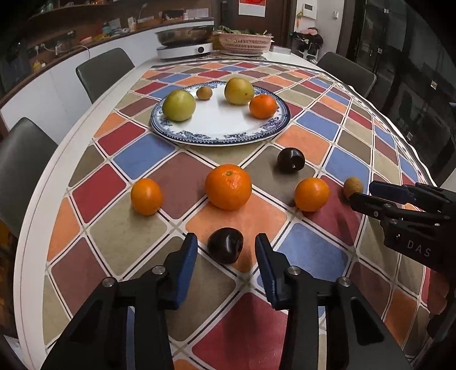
the glossy dark plum at (225, 244) width - 1.0 inches
